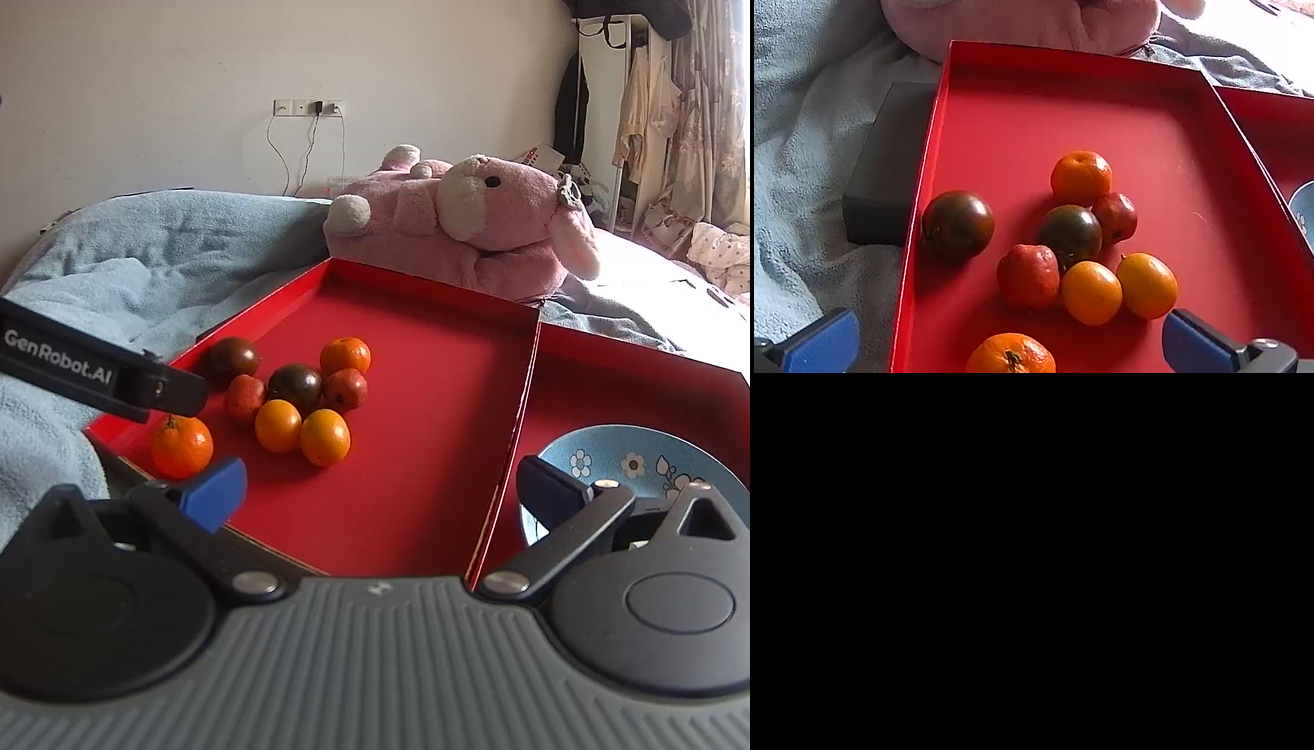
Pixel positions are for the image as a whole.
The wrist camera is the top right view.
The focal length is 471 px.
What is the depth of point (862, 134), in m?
0.415
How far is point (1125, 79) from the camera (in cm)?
41.3
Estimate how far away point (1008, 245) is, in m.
0.278
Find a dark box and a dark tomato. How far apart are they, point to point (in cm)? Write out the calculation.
Dark box: at (884, 161), depth ≈ 32.7 cm
Dark tomato: at (958, 224), depth ≈ 25.0 cm
Offset in the image plane ≈ 7.6 cm
Depth offset = 32.7 − 25.0 = 7.7 cm
Total distance = √(offset in the image plane² + depth offset²) = √(7.6² + 7.7²) = 10.8 cm
